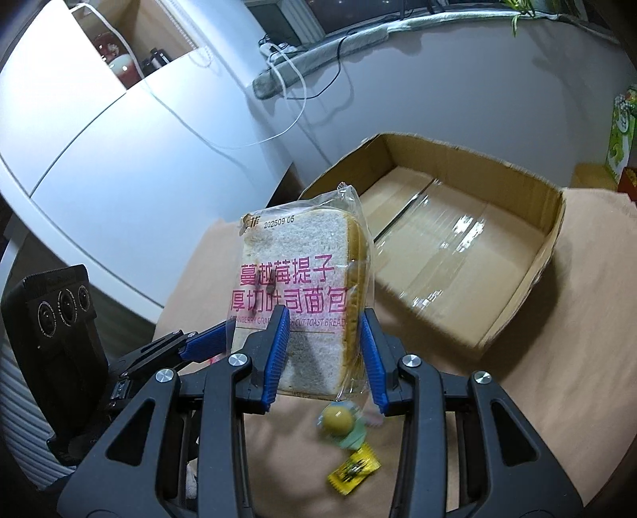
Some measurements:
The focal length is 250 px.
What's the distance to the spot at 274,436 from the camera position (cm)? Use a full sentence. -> The distance from the camera to the spot at 274,436 is 19 centimetres.
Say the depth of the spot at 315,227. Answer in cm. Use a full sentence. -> The range from the camera to the spot at 315,227 is 14 centimetres.
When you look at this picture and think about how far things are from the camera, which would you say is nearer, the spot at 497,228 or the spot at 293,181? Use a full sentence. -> Between the spot at 497,228 and the spot at 293,181, the lens is nearest to the spot at 497,228.
